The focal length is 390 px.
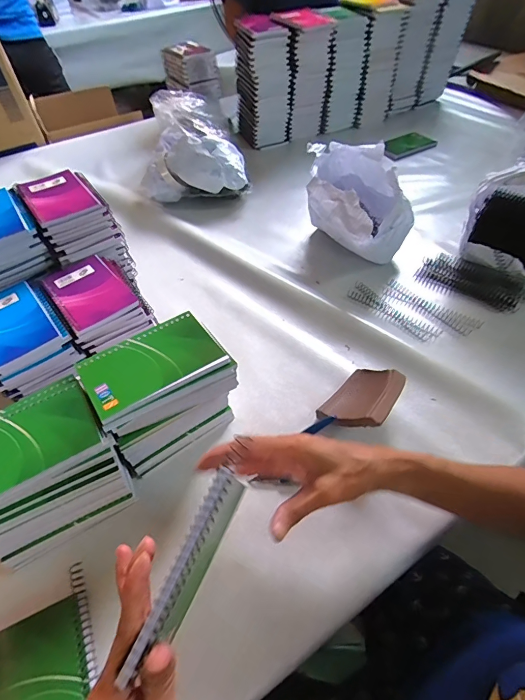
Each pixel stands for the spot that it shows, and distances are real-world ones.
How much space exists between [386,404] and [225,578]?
24.2 cm

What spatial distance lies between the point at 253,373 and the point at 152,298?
0.774 ft

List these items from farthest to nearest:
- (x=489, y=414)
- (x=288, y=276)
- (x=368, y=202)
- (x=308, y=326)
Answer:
(x=368, y=202) > (x=288, y=276) > (x=308, y=326) > (x=489, y=414)

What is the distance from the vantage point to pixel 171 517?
44.3 centimetres

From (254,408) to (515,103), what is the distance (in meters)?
1.191

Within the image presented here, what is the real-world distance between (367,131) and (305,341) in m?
0.846

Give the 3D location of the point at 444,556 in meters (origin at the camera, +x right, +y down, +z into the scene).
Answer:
(0.255, 0.289, 0.544)

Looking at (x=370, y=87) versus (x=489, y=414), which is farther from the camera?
(x=370, y=87)

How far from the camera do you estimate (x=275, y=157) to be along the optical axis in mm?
1035

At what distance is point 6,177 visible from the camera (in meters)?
0.970

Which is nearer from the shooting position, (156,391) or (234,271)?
(156,391)

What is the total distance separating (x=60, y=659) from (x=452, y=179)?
103.2 cm

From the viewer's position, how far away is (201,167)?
2.573 ft

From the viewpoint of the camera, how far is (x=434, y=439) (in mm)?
462

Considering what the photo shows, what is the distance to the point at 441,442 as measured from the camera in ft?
1.506

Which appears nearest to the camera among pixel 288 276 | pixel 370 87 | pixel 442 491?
pixel 442 491

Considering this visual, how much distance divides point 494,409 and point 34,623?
0.548 m

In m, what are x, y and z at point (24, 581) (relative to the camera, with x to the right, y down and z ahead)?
(-0.232, 0.226, 0.379)

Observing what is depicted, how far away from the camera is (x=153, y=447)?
0.444m

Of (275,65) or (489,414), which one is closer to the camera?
(489,414)

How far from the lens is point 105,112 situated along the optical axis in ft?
4.560

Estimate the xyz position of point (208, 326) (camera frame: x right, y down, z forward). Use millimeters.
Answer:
(-84, -37, 611)

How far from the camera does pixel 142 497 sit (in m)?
0.445
